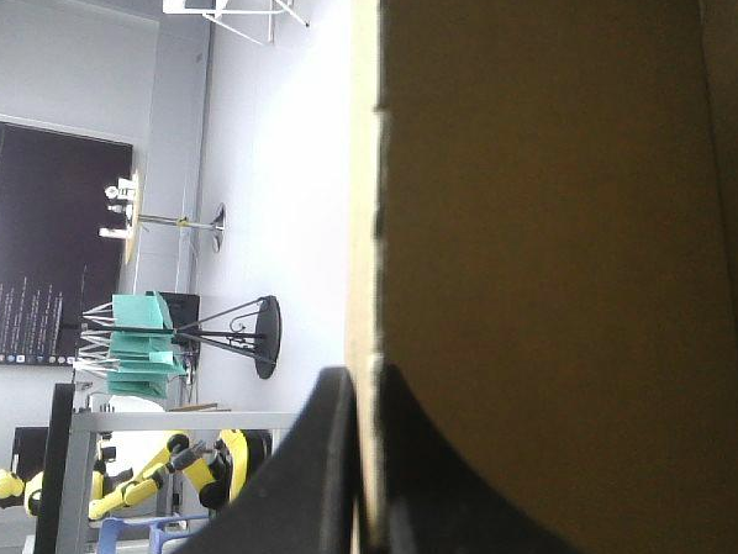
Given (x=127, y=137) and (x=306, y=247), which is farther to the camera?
(x=127, y=137)

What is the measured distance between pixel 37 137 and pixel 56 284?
3.108ft

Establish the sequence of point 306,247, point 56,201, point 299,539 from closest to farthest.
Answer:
point 299,539 < point 306,247 < point 56,201

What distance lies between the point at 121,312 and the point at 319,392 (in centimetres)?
324.2

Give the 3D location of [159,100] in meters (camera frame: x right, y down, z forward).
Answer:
(-1.471, -1.245, 4.236)

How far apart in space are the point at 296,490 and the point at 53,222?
4211 mm

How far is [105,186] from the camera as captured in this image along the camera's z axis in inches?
155.50

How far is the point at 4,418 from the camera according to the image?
11.657 feet

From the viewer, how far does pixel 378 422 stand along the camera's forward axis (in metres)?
0.09

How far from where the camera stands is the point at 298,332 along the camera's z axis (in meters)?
2.73

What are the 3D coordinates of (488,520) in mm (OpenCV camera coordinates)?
(13, 27, 69)

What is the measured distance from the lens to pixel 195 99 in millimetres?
4341

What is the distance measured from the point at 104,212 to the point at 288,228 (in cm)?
163.3

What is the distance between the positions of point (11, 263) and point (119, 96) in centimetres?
131.8

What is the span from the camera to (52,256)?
3.76 metres

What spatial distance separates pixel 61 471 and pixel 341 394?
1285 millimetres

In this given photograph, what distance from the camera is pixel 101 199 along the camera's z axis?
3.93 meters

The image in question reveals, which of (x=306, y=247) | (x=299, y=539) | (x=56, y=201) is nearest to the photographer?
(x=299, y=539)

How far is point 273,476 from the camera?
0.08 m

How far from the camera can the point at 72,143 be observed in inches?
153.49

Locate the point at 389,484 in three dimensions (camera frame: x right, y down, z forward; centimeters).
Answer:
(0.3, 2.6, 7.8)

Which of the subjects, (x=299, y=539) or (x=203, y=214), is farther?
(x=203, y=214)

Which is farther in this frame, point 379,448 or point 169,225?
point 169,225
